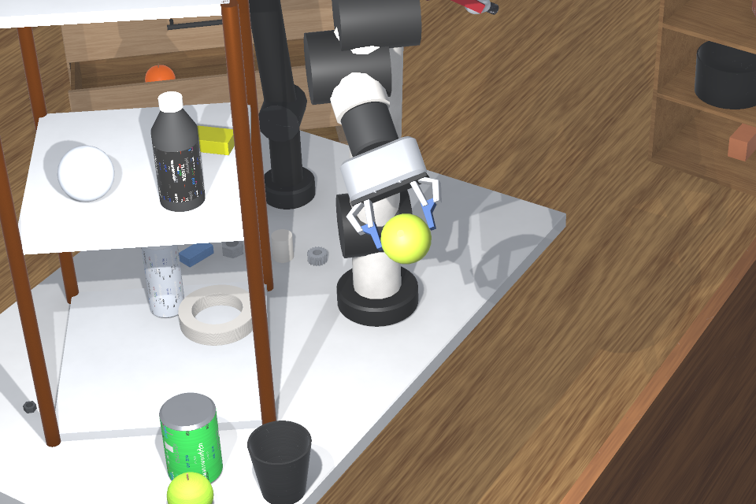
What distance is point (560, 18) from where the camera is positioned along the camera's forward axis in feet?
14.59

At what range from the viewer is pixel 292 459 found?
2130mm

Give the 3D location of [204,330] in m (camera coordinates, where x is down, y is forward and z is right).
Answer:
(0.114, 2.343, -0.253)

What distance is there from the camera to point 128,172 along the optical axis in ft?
7.05

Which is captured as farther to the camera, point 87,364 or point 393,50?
point 87,364

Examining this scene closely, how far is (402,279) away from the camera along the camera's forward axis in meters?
2.43

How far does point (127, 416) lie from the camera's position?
7.325 ft

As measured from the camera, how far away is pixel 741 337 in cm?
231.0

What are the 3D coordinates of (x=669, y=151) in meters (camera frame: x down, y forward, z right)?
(-0.241, 3.865, 0.701)

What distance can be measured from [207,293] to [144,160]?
0.31 meters

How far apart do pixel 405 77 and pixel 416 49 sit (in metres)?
0.15

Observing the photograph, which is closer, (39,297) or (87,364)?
(87,364)

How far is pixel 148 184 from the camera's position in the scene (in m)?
2.12

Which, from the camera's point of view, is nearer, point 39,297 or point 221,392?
point 221,392

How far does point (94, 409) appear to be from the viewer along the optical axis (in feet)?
7.37

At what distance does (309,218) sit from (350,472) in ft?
2.02

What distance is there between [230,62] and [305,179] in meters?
0.79
